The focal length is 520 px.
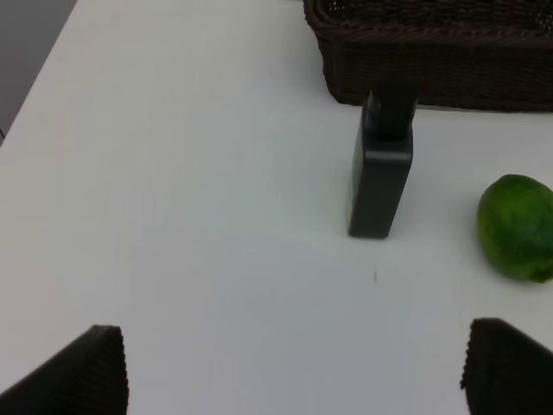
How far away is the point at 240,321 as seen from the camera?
1.279ft

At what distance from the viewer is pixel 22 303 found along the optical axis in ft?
1.29

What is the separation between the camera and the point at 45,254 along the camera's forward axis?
41.7 centimetres

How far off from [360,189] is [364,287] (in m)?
0.08

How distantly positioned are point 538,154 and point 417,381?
0.26 meters

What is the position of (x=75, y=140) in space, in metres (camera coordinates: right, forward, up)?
(-0.189, 0.487, 0.065)

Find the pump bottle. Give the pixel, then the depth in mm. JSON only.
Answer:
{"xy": [380, 172], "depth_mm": 358}

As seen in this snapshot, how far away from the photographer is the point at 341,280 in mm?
411

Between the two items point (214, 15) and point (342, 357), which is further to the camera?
point (214, 15)

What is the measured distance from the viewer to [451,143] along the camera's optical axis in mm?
499

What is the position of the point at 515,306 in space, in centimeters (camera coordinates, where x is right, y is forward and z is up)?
(17.9, 40.2, -7.3)

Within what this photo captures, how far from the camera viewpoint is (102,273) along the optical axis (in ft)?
1.34

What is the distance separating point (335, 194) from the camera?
46.0 cm

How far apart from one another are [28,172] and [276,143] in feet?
0.73

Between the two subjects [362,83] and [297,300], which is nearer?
[297,300]

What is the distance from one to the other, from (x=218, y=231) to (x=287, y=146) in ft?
0.37

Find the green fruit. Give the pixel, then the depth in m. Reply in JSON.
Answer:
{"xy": [518, 226], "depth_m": 0.382}

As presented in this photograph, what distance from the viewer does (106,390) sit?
0.11m

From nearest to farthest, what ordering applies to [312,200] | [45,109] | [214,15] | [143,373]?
[143,373] < [312,200] < [45,109] < [214,15]
